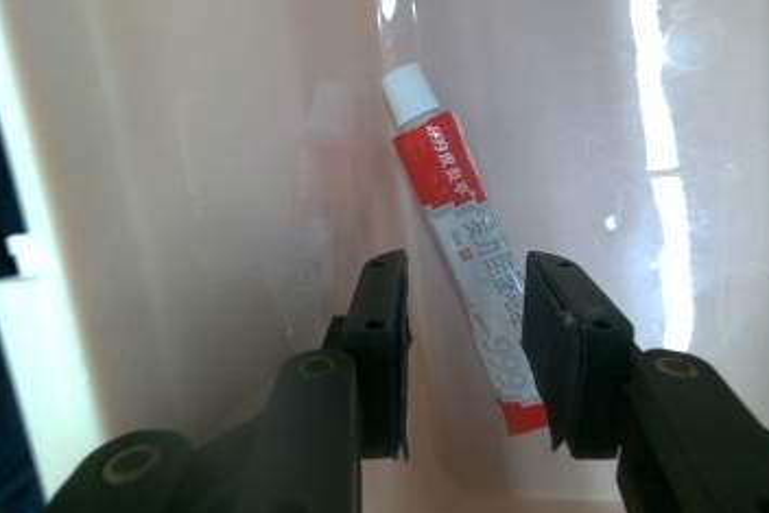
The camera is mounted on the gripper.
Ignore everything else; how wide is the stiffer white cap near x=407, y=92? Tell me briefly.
The width across the stiffer white cap near x=407, y=92 works out to 1.3 cm.
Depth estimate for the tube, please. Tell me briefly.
The tube is at a depth of 14.7 cm.
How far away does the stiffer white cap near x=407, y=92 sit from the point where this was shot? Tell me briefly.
Measured from the camera, the stiffer white cap near x=407, y=92 is 15.2 cm away.
